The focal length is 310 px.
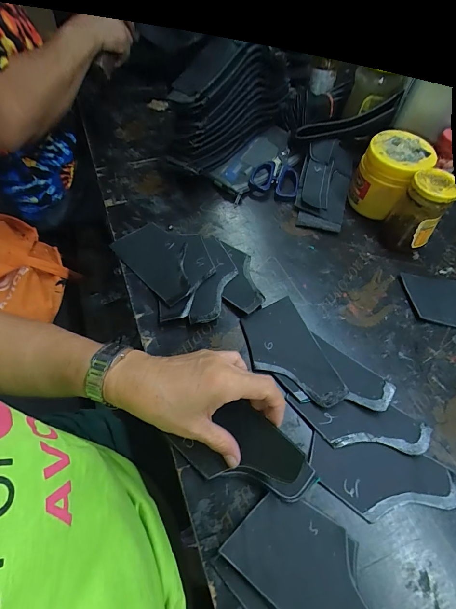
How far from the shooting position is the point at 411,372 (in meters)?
0.365

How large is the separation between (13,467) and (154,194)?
0.431m

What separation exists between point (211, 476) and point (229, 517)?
0.122 feet

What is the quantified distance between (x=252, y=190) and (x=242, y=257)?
14.4 cm

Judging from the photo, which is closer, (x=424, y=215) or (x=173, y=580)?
(x=173, y=580)

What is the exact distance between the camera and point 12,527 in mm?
170

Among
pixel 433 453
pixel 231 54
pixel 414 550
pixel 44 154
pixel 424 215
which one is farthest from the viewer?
pixel 44 154

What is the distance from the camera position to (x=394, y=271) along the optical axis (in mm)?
444

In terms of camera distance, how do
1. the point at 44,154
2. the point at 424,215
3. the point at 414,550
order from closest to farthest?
1. the point at 414,550
2. the point at 424,215
3. the point at 44,154

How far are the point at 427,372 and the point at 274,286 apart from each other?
0.205 meters

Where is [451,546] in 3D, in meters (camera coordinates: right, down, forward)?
(0.199, 0.215, 0.280)

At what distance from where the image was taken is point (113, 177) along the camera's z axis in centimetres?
54.5

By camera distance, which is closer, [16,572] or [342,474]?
[16,572]

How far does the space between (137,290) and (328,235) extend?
291 mm

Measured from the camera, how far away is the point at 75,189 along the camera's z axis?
0.713m

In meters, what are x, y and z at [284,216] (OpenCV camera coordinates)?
(0.088, -0.137, 0.491)

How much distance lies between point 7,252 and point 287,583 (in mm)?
683

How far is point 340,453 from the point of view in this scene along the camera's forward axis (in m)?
0.314

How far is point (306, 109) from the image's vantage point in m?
0.538

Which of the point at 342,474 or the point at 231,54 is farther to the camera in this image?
the point at 231,54

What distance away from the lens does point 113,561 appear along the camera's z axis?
0.225 metres

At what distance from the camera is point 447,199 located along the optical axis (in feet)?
1.248

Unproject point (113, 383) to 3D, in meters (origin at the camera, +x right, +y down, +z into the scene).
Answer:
(-0.098, 0.068, 0.268)
